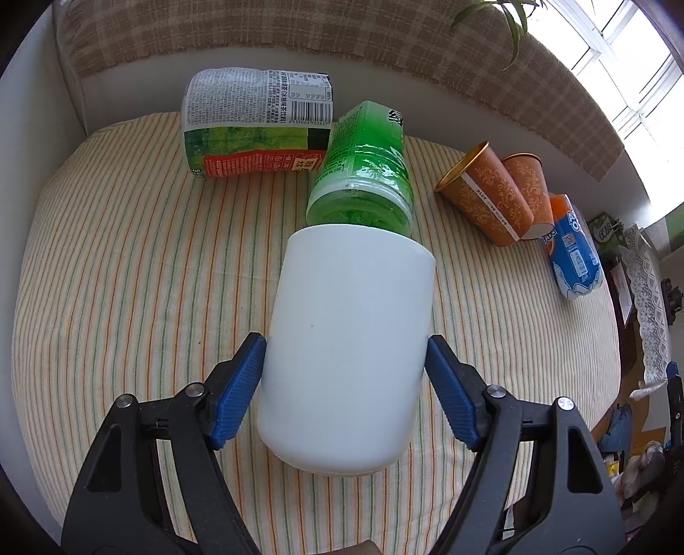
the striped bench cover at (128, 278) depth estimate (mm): 150
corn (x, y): Corn not found
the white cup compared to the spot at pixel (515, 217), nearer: white cup
